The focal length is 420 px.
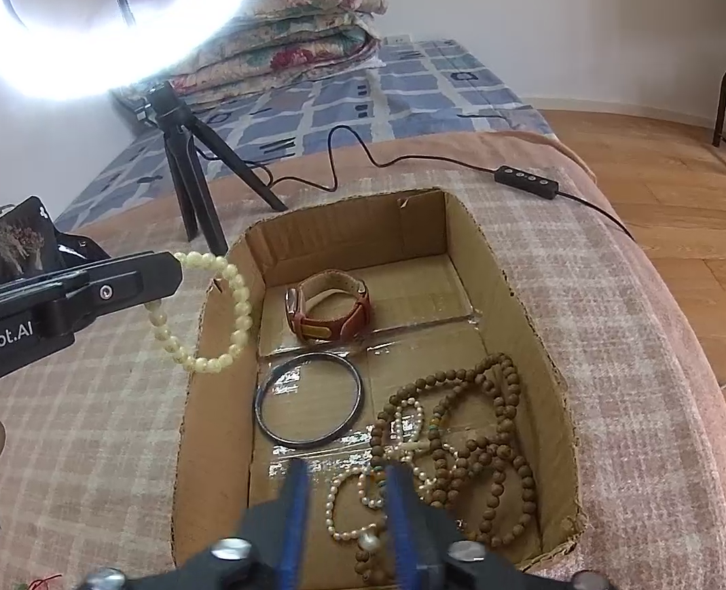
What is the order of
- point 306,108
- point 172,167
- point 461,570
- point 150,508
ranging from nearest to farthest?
point 461,570 → point 150,508 → point 172,167 → point 306,108

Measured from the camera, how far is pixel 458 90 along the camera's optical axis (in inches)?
30.25

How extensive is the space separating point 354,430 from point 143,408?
0.171 meters

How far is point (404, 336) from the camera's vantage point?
0.918ft

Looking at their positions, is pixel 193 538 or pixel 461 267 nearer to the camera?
pixel 193 538

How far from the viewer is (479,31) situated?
4.255 ft

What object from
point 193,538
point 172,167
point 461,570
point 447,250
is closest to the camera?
point 461,570

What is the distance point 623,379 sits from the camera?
22.7 cm

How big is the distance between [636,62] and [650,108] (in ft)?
0.729

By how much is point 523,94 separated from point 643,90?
1.845ft

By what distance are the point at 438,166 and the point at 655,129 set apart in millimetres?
1482

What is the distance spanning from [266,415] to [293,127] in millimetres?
632

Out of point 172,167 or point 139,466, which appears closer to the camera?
point 139,466

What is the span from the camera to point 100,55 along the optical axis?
0.254 metres

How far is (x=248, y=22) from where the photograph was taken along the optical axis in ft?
2.883

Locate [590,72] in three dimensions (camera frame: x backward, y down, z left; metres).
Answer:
(-1.330, -0.929, -0.908)

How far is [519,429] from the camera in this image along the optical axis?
203 mm

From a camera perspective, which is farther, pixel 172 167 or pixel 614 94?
pixel 614 94

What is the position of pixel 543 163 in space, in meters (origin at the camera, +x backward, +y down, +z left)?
(-0.451, -0.163, -0.214)

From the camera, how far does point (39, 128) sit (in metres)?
0.707

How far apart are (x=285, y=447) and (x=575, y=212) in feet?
1.086

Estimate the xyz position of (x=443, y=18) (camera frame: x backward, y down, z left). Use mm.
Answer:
(-1276, -1030, -301)

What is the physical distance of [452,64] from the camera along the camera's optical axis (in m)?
0.960
